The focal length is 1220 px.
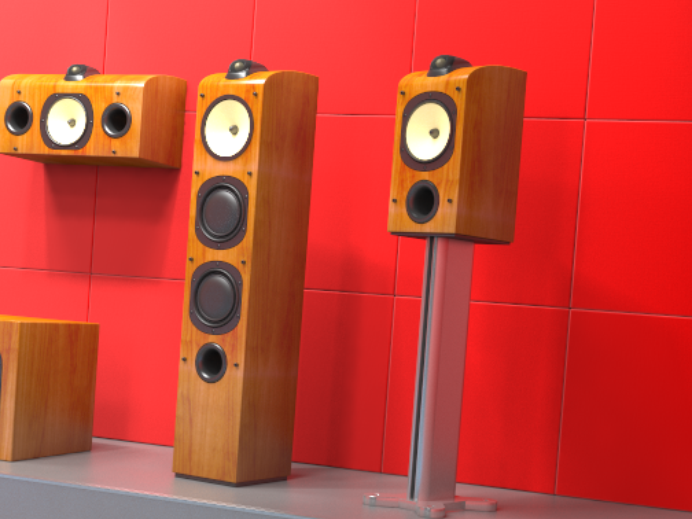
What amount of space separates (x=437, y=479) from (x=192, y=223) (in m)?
0.89

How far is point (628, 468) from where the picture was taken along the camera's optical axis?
3114 mm

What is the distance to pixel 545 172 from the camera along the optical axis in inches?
128

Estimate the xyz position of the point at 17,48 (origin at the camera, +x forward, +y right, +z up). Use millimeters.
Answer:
(3954, -1026, 654)

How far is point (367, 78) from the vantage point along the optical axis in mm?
3477

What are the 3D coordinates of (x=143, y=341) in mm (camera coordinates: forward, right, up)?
(3712, -610, -249)

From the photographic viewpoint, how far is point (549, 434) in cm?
320

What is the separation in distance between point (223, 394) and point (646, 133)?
1.28m

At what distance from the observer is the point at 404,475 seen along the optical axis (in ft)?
11.0

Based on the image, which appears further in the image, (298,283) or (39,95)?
(39,95)

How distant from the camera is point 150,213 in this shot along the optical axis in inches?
147

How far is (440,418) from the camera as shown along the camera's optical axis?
2.83m

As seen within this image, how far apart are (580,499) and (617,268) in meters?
0.62

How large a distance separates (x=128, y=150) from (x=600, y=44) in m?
1.33

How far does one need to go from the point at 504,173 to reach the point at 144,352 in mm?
1381

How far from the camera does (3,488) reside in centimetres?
292

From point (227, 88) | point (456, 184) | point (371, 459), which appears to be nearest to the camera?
point (456, 184)

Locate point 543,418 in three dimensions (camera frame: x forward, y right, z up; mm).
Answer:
(3211, 527, -423)

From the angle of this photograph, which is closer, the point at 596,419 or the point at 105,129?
the point at 596,419

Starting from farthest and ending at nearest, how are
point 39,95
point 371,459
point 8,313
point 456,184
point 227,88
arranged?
point 8,313 > point 39,95 > point 371,459 > point 227,88 > point 456,184

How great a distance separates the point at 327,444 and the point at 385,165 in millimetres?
805

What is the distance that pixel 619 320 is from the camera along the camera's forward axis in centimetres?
315
